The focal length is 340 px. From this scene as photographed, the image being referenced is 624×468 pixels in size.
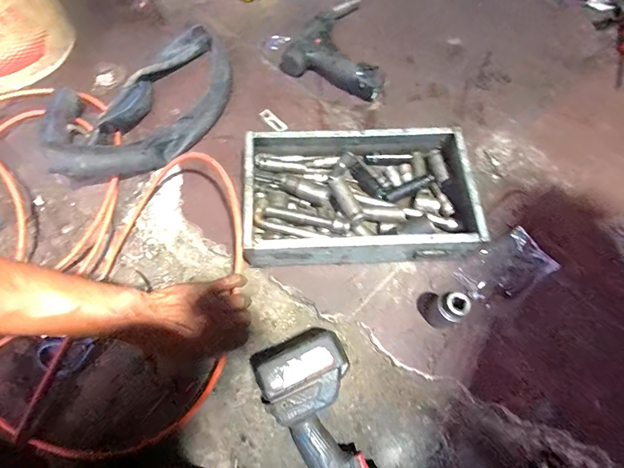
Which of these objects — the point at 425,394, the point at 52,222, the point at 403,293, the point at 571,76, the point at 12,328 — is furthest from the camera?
the point at 571,76

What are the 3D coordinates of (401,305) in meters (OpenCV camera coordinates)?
(0.133, 0.106, 0.501)

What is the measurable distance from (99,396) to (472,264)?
2.011 feet

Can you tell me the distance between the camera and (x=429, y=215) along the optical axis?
531 mm

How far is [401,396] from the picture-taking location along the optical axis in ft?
1.522

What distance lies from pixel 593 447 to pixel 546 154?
456 mm

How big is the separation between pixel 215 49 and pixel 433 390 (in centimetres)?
73.5

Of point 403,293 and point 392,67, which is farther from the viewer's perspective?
point 392,67

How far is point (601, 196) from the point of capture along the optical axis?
57.7 cm

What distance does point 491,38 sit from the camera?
0.733m

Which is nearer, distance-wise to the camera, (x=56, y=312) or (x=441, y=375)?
(x=56, y=312)

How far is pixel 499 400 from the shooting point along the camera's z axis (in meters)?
0.455

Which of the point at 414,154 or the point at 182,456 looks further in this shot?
the point at 414,154

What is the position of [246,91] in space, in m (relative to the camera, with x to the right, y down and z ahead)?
(-0.127, -0.276, 0.654)

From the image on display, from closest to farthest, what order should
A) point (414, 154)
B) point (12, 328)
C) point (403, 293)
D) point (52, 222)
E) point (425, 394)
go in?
1. point (12, 328)
2. point (425, 394)
3. point (403, 293)
4. point (414, 154)
5. point (52, 222)

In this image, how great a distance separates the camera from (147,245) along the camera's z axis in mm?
592

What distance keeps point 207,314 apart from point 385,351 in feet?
0.830

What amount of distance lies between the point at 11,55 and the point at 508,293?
951mm

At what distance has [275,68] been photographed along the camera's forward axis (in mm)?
690

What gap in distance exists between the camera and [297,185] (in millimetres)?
535

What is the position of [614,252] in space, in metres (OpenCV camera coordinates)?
(0.490, 0.031, 0.548)

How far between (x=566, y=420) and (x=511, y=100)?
56.4 centimetres

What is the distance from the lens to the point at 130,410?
1.663 feet
